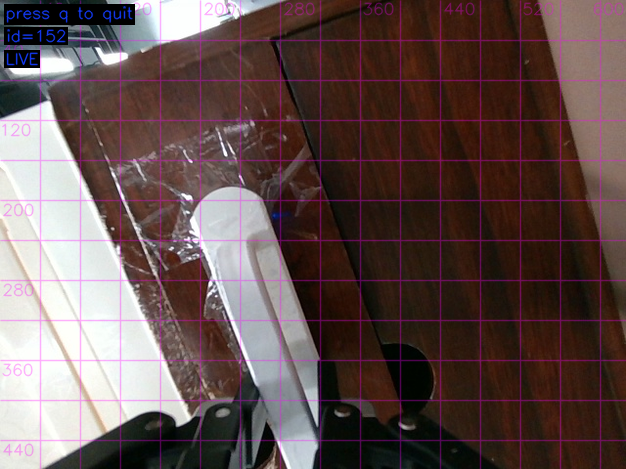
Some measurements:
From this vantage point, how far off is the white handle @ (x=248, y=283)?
137 mm.
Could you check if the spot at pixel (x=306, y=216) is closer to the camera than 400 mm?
Yes.
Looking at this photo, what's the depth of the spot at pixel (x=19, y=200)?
164 mm.
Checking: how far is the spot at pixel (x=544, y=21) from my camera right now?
160 mm.
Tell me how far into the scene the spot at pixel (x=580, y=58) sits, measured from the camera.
155 mm.
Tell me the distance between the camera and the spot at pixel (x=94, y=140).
156 mm.
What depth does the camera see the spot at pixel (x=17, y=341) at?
174 mm.
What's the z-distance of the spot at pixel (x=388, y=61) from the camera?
157 mm.
